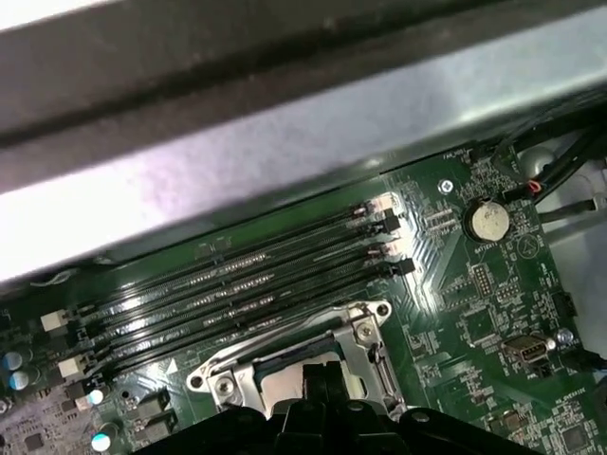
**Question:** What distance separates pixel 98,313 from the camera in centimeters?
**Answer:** 16.7cm

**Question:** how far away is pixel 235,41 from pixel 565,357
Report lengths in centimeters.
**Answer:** 23.2cm

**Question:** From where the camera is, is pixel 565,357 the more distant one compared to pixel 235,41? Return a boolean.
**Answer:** true

